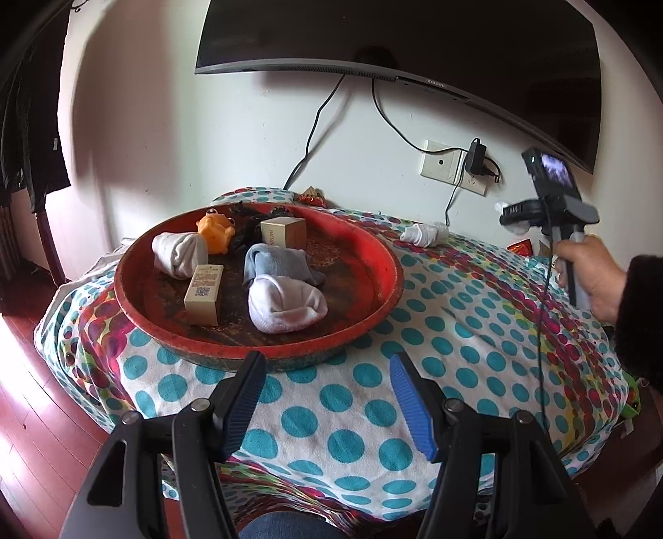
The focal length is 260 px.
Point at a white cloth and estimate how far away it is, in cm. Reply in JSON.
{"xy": [281, 304], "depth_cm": 19.3}
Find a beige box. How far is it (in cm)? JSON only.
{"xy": [201, 300], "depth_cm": 19.8}
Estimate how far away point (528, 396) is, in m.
0.18
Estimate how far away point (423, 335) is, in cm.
24.9
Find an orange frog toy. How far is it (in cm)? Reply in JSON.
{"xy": [215, 227], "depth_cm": 29.3}
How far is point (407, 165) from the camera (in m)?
0.51
